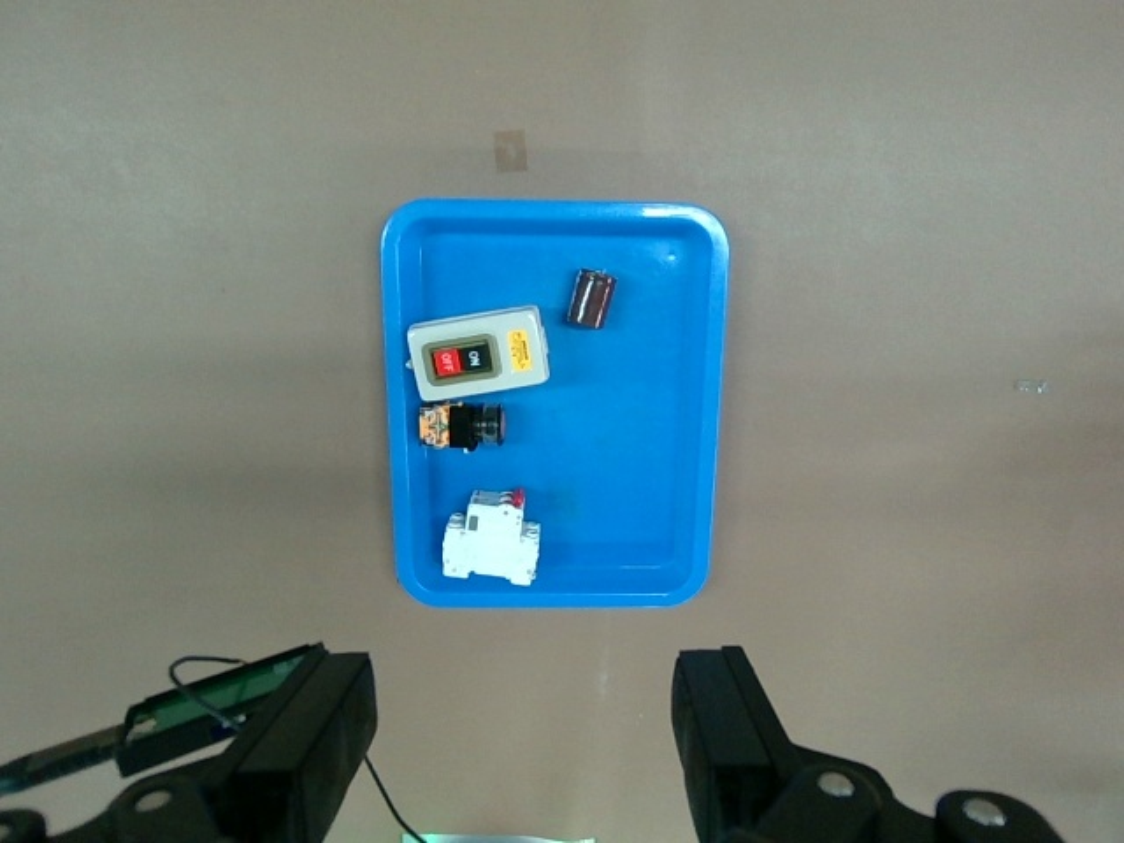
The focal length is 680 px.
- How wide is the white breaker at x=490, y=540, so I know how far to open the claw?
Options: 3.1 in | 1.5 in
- 3.1 in
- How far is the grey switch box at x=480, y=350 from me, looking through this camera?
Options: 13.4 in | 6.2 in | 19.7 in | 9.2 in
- 19.7 in
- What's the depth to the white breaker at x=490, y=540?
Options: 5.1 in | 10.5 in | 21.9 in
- 21.9 in
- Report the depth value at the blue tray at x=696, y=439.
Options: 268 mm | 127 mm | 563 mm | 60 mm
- 563 mm
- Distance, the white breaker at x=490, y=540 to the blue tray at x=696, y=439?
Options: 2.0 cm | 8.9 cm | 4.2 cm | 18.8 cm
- 18.8 cm
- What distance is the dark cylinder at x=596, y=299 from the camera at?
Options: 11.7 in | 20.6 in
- 20.6 in
